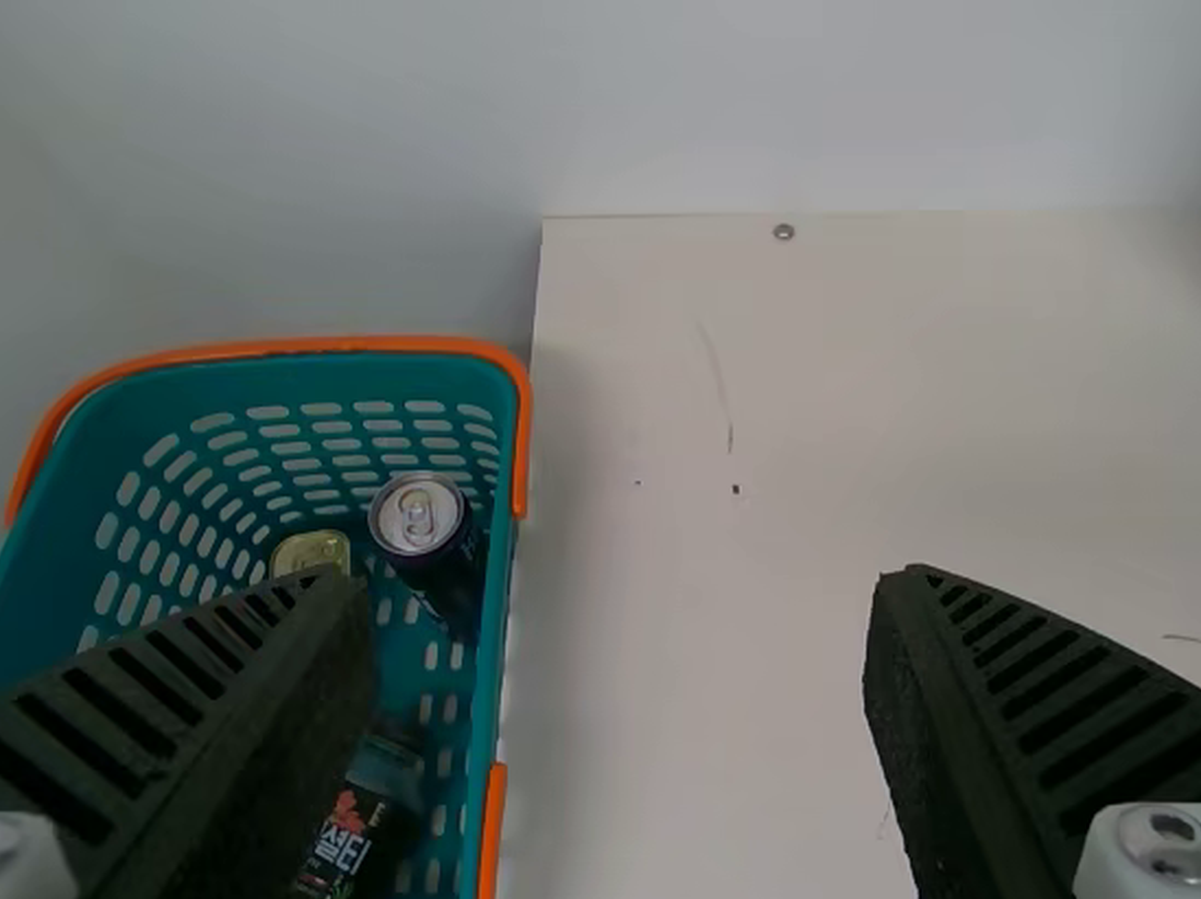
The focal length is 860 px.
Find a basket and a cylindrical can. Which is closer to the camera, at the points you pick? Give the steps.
Basket: at (169, 471), depth: about 53.4 cm
Cylindrical can: at (423, 526), depth: about 48.3 cm
Compare the depths: 48.3 < 53.4
Closer: cylindrical can
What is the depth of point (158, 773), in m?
0.078
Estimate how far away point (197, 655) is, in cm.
9.4
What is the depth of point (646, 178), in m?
0.581
